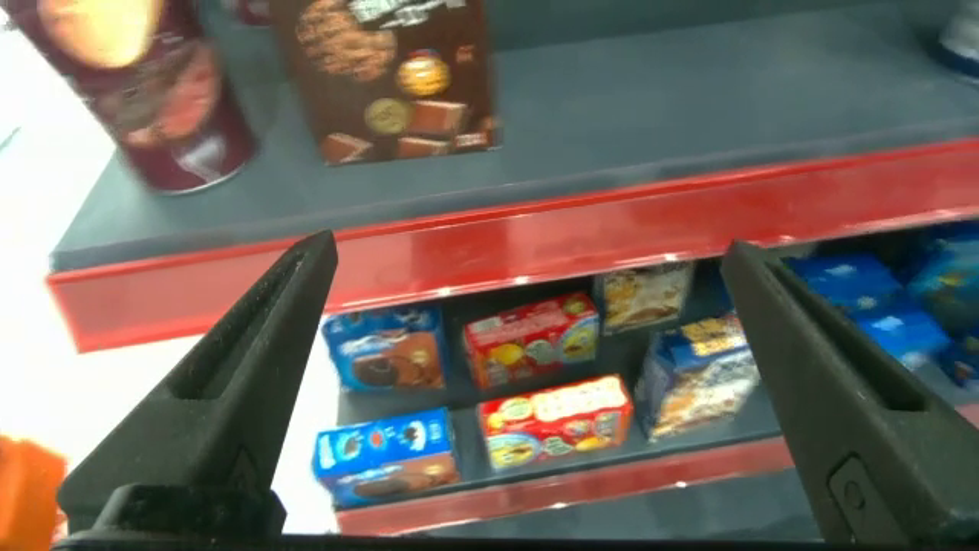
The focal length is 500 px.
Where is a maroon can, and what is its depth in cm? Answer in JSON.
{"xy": [161, 92], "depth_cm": 21.4}
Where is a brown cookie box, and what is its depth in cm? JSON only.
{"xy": [389, 77], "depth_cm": 21.7}
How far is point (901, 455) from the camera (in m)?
0.069
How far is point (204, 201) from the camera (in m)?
0.240
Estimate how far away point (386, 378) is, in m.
0.585
